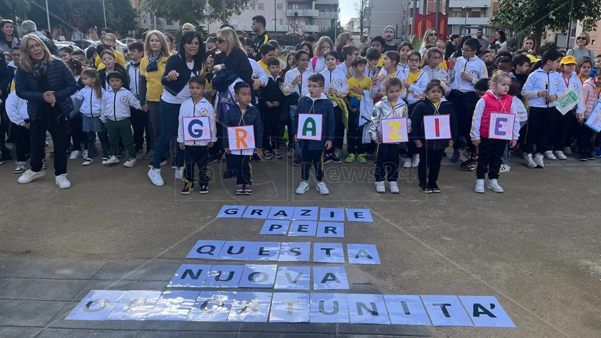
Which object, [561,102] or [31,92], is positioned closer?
[31,92]

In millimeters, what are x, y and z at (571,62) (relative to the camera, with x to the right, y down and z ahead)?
(4643, -1822, 8125)

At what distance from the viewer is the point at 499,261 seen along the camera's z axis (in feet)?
14.9

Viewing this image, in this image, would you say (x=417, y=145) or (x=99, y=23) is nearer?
(x=417, y=145)

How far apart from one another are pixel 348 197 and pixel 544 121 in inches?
156

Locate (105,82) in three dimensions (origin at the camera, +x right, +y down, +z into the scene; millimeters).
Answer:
(-3350, -1478, 8133)

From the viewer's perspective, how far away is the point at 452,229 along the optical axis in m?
5.35

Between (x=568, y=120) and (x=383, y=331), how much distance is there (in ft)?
22.2

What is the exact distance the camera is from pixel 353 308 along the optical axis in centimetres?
363

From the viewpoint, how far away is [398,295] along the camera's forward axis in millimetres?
3844

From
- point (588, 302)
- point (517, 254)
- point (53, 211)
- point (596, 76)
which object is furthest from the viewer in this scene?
point (596, 76)

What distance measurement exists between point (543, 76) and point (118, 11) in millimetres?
55200

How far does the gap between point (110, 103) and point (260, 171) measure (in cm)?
264

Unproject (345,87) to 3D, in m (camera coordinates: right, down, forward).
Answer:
(0.73, -1.33, 7.74)

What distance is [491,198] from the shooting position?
21.1 ft

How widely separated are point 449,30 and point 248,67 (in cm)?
5681

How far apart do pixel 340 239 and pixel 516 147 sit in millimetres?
5508

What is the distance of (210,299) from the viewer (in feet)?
12.4

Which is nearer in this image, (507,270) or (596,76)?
(507,270)

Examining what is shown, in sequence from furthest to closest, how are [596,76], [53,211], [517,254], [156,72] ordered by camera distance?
[596,76]
[156,72]
[53,211]
[517,254]

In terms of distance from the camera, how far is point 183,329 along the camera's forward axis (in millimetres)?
3346

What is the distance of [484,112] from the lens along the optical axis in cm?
663

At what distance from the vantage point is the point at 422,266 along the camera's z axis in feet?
14.4
